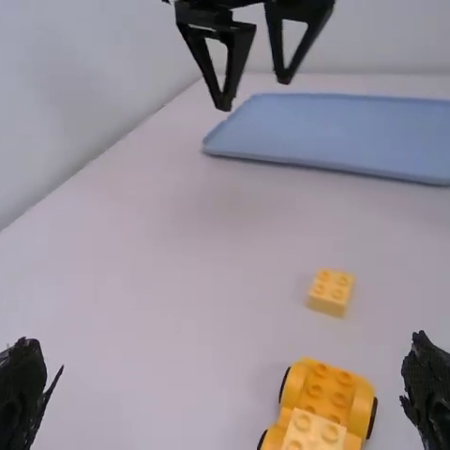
Judging by the photo, are the gripper fingertips left of the studded yellow car or right of it?
left
The lighter yellow block seen at <329, 294> left of gripper? Return a boolean.
false
